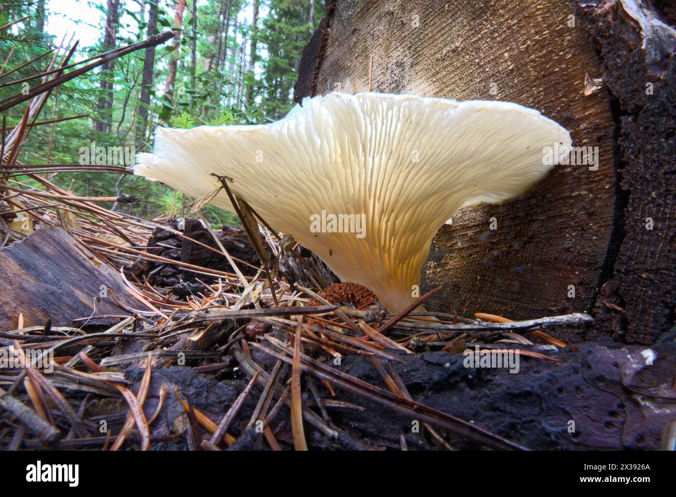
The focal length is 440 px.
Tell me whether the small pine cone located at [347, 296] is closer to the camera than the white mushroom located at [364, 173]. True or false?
False.

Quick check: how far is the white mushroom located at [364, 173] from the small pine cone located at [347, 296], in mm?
42

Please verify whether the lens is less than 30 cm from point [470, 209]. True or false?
True.

